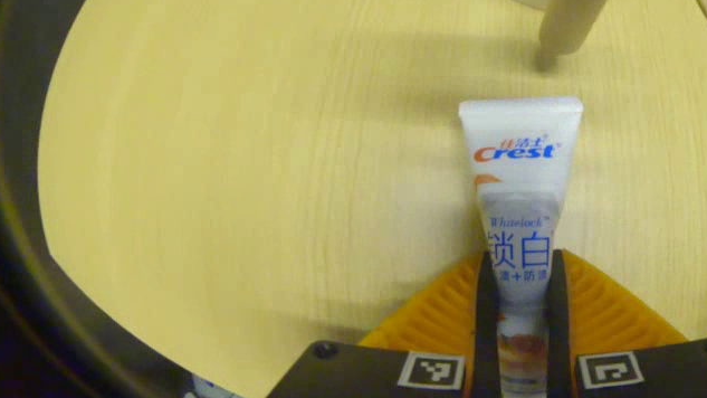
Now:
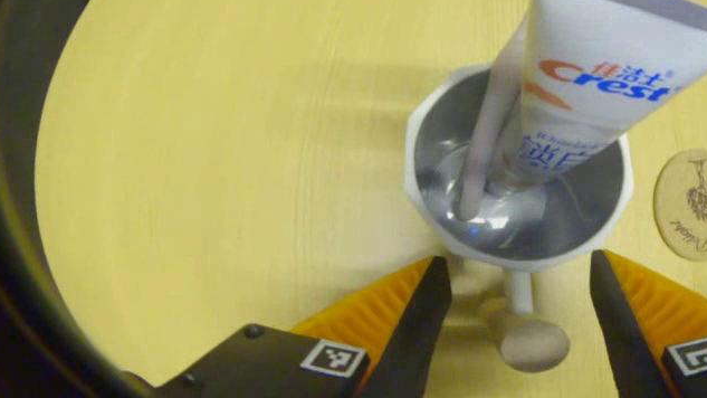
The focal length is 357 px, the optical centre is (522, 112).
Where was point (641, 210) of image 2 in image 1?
out of view
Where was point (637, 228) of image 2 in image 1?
[682, 3]
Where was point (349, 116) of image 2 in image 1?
out of view
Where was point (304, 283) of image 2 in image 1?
[367, 16]
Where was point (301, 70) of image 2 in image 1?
out of view
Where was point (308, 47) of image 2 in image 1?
out of view
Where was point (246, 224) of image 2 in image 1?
out of view
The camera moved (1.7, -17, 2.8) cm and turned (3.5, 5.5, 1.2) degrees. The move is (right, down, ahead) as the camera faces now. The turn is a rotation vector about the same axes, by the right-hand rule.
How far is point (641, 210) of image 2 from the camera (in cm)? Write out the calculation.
Same point in image 1: out of view, so can't triangulate
Depth ~ 23.5 cm
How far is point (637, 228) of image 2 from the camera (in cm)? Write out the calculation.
Same point in image 1: (682, 3)
Lens distortion: too large to triangulate
Depth ~ 22.9 cm
